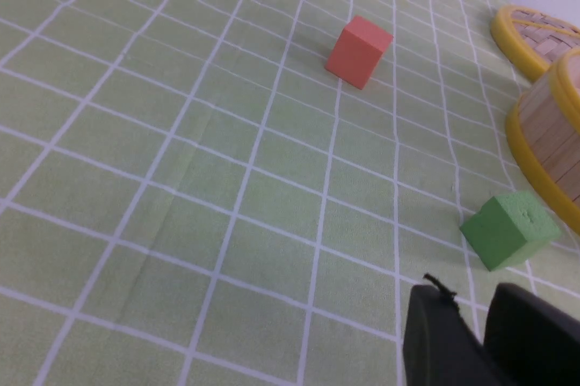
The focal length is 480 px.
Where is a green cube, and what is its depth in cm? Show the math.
Position in the image: (509, 230)
Edge pixels: (475, 253), (542, 204)
Span in the image = sqrt((542 - 475)^2 + (253 - 204)^2) = 83 px
True span: about 5.1 cm
Depth = focal length * true span / span in the image = 480 * 5.1 / 83 = 29.5 cm
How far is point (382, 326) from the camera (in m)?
0.259
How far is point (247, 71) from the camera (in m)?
0.368
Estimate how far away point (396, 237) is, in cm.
30.7
